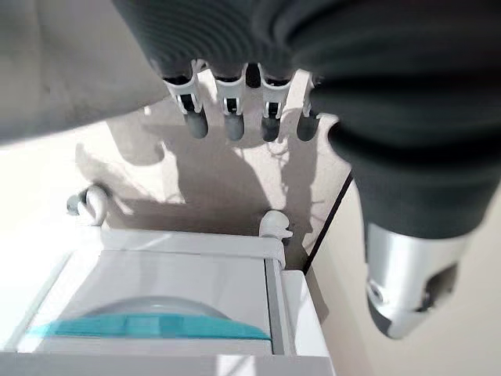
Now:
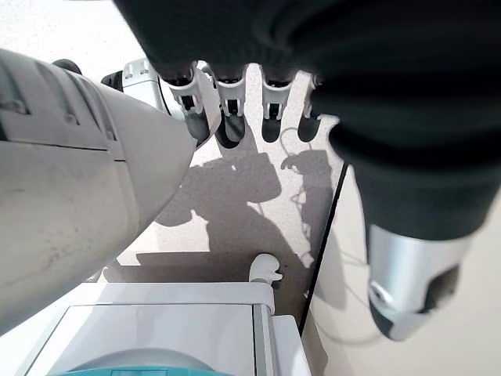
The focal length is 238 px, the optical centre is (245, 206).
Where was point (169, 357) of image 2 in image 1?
[182, 304]
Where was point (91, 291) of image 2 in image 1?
[96, 236]
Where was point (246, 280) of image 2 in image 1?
[256, 234]
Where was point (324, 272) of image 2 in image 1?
[333, 231]
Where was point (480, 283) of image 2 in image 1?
out of view
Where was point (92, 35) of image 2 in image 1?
out of view
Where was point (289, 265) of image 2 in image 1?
[298, 222]
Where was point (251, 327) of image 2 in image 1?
[263, 279]
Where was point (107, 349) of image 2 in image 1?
[118, 295]
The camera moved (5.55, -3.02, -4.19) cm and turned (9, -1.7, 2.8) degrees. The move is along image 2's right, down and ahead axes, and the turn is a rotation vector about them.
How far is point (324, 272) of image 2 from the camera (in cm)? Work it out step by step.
In image 1: (333, 231)
Lens distortion: small
With the camera's turn undone = (333, 231) rotated by (-9, 1.7, -2.8) degrees = (346, 266)
Parallax in x = 346 - 324 = 22 px
Pixels from centre = 346 - 245 = 101 px
Depth = (focal length × move right - pixels from centre × move ahead) / parallax = (238 × 5.55 - 101 × (-4.19)) / 22 = (1320.9 - (-423.19)) / 22 = 1744.09 / 22 = 79.3 cm
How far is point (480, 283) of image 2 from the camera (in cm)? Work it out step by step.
In image 1: out of view, so can't triangulate
Depth by eye ≈ 30.8 cm
